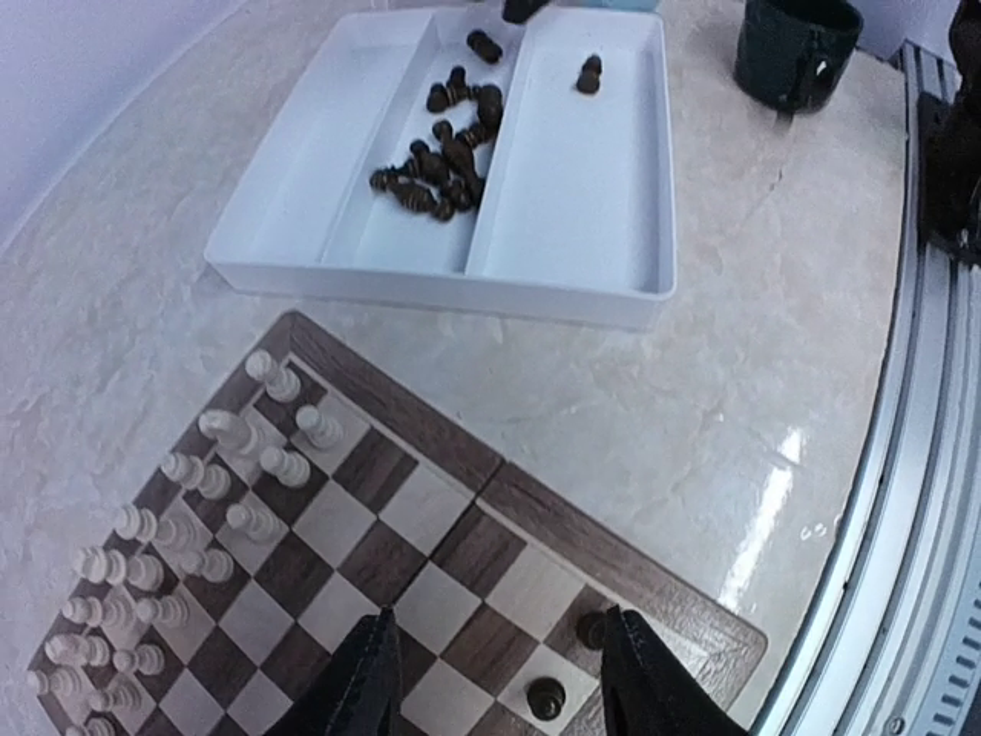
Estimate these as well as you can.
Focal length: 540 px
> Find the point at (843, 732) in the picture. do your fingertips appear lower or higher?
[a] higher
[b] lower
a
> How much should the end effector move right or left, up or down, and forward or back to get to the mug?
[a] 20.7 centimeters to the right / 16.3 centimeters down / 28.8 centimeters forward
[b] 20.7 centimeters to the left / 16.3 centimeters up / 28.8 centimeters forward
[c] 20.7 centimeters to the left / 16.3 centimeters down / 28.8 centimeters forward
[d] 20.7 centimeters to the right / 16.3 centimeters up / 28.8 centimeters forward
d
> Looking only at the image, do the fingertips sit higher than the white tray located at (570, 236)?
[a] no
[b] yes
a
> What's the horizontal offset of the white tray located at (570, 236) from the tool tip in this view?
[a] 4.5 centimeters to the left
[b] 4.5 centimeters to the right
b
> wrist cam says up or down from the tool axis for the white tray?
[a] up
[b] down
a
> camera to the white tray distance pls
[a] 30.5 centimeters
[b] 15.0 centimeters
a
